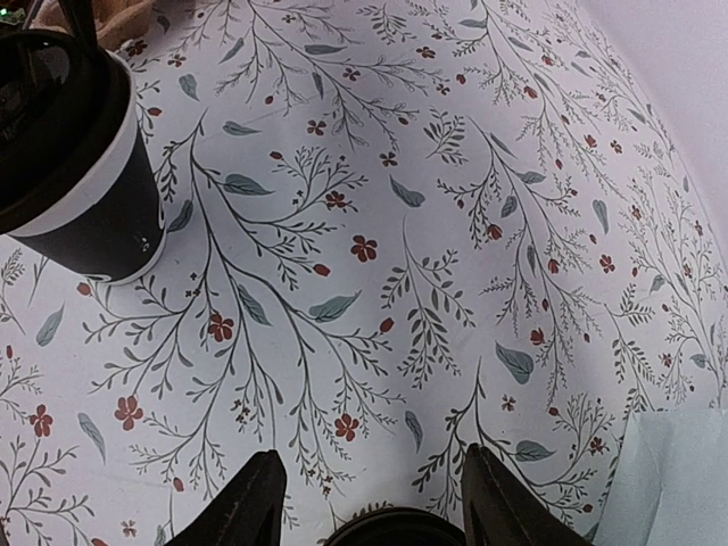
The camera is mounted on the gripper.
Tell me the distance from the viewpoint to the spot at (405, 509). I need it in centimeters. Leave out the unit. 19.1
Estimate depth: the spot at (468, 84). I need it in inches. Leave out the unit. 11.8
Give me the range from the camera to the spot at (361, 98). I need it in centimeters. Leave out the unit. 26.9
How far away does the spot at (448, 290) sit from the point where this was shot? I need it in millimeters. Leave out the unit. 237
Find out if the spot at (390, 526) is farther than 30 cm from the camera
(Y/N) N
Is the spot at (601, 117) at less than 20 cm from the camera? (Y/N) N
